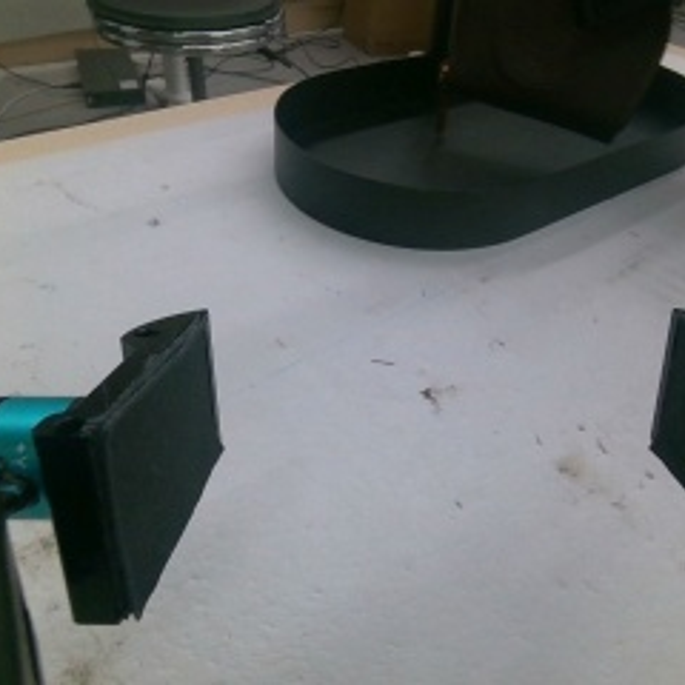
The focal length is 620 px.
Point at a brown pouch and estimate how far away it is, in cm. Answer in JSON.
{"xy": [552, 58], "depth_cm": 31.7}
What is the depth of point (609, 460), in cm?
19.8
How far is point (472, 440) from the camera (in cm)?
20.0
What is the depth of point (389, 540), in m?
0.171
